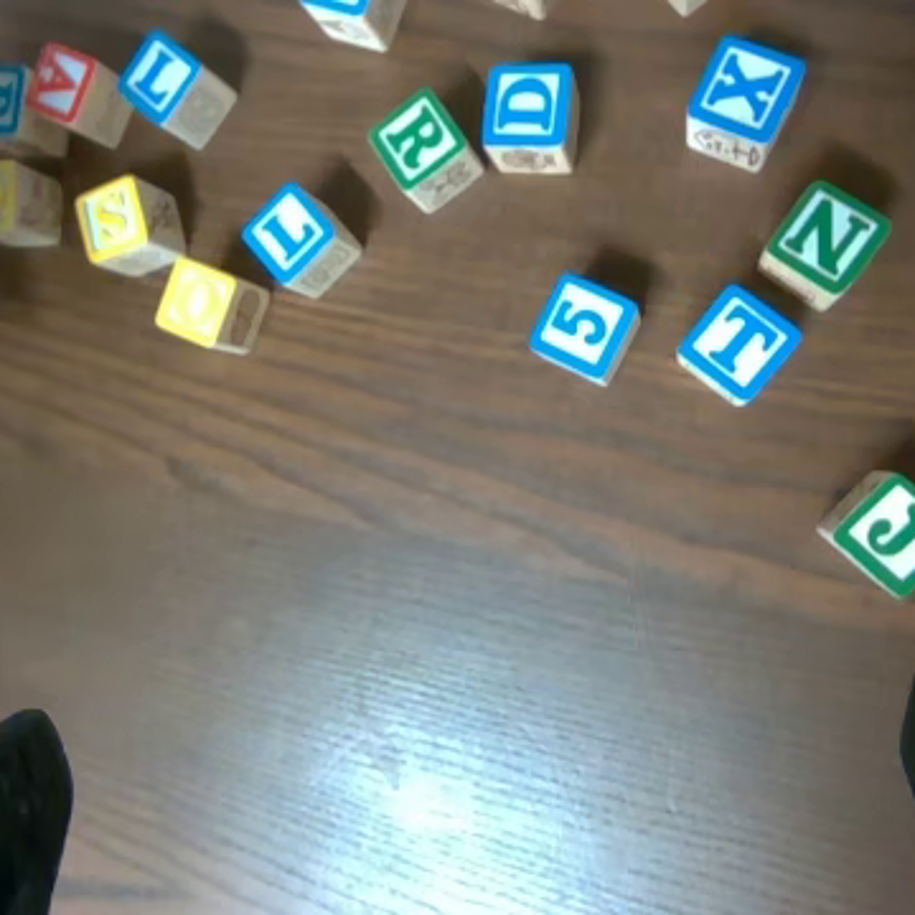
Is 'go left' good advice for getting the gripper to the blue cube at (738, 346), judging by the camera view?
no
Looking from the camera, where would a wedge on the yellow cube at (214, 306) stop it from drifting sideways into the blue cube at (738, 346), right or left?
right
